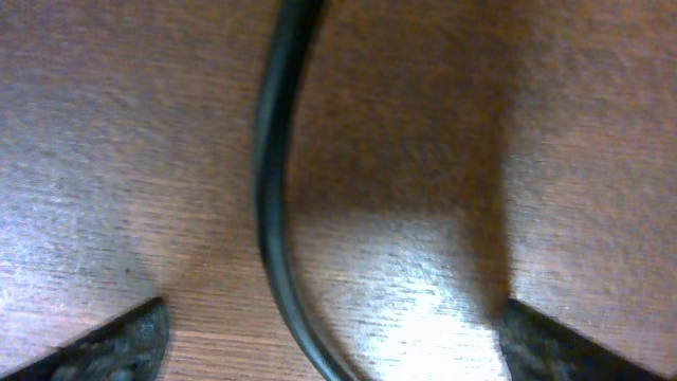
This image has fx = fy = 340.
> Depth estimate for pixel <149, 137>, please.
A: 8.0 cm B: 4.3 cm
A: 8.0 cm
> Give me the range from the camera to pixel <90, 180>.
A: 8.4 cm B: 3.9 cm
A: 8.4 cm
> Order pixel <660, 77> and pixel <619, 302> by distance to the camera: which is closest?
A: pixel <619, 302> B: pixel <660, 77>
B: pixel <660, 77>
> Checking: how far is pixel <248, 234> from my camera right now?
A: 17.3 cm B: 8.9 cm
B: 8.9 cm
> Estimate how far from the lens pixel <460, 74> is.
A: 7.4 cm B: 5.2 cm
A: 7.4 cm
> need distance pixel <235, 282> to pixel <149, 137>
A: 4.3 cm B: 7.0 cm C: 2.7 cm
A: 4.3 cm
